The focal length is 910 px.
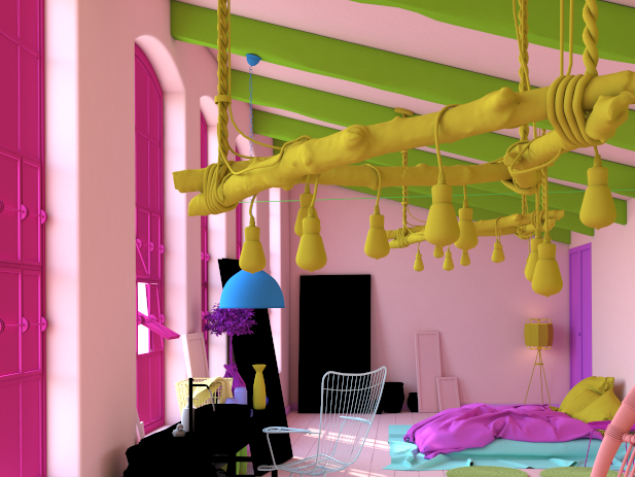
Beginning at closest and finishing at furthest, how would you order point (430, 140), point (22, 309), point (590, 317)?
point (430, 140) < point (22, 309) < point (590, 317)

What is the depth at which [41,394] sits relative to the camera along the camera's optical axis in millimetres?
5075

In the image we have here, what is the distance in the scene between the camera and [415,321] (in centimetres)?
1465

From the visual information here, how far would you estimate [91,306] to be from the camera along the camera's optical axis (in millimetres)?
5305

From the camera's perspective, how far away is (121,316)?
19.3ft

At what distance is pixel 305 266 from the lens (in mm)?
2959

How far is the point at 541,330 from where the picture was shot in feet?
45.8

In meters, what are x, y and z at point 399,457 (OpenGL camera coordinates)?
(0.89, -2.36, -9.67)

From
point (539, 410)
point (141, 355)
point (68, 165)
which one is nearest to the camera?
point (68, 165)

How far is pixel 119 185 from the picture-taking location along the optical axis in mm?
5918

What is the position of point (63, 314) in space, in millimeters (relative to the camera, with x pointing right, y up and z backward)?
(-1430, -430, -5135)

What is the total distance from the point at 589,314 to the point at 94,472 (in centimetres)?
934

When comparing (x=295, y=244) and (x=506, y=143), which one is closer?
(x=506, y=143)

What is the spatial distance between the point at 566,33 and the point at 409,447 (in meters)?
6.77

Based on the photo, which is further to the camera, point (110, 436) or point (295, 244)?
point (295, 244)

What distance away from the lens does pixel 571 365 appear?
14.3 metres

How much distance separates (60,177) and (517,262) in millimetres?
10492

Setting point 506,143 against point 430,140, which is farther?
point 506,143

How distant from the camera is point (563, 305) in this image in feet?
47.4

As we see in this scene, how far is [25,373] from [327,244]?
401 inches

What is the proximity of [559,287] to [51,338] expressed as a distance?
317 centimetres

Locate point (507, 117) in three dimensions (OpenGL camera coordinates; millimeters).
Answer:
(519, 327, -2510)

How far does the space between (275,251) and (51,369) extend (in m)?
8.82
